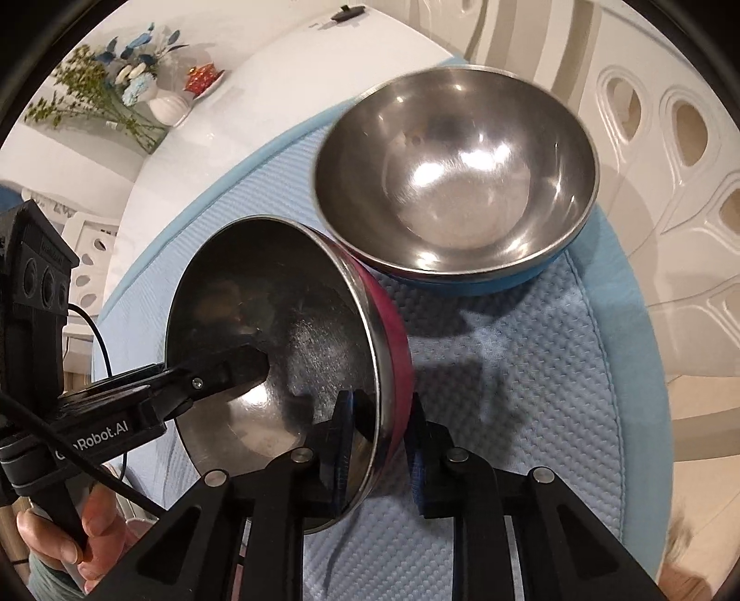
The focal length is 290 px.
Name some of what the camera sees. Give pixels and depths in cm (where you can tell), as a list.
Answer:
- white desk [278,93]: 28.4 cm
- blue-banded steel bowl [456,185]

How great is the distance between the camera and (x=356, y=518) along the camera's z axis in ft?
0.445

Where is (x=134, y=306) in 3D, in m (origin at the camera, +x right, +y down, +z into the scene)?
(-0.324, -0.030, 0.289)

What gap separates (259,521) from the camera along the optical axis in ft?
0.164

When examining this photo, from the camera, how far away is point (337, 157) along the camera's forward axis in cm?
11.1

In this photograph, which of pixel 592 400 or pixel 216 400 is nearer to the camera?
pixel 592 400

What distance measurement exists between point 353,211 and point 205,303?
82 millimetres

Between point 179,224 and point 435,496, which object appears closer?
point 435,496

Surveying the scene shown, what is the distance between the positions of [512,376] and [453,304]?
0.045m

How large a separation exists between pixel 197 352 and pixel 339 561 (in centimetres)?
15.0

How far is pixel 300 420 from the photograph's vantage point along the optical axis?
0.437 ft

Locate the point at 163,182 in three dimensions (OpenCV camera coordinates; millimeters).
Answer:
(-387, -270, 373)

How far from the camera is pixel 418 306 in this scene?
0.144 meters

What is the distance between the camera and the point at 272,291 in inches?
5.01

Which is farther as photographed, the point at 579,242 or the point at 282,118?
the point at 282,118

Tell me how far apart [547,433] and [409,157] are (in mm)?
148

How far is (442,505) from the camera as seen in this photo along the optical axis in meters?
0.062

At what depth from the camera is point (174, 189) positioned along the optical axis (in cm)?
33.4
